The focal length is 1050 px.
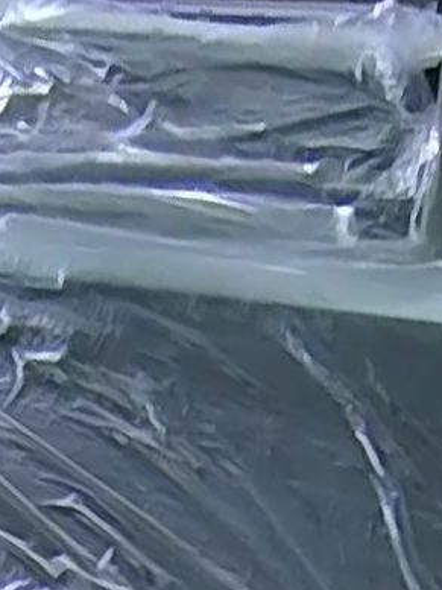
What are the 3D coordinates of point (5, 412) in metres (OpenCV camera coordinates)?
(-0.119, 0.065, 0.572)

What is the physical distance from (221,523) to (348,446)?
0.09 m

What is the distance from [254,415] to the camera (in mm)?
558

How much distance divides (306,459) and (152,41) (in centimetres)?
45.3

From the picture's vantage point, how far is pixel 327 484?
20.67 inches

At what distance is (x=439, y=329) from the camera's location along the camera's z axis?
2.009 feet

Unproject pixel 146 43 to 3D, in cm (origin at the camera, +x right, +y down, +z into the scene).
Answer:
(-6.0, -19.9, 87.6)

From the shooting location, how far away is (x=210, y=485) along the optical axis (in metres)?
0.52

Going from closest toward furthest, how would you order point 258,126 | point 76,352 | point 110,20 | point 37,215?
point 76,352
point 37,215
point 258,126
point 110,20

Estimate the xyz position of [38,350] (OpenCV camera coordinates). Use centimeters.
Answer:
(-10.6, 3.2, 60.8)

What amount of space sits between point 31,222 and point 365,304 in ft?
0.75

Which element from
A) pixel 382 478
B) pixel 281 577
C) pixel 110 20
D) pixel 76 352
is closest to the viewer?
pixel 281 577

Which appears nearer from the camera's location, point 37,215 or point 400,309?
point 400,309

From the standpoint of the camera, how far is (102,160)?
2.393ft

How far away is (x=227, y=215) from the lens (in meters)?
0.67

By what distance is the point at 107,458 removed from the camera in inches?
21.32

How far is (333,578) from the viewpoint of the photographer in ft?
1.56

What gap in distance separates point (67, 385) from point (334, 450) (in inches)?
6.13

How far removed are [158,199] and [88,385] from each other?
15.2 cm

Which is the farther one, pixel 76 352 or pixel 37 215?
pixel 37 215

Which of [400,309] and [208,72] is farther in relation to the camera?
[208,72]

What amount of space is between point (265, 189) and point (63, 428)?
0.735 feet

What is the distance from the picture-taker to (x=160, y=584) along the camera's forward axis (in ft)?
1.56
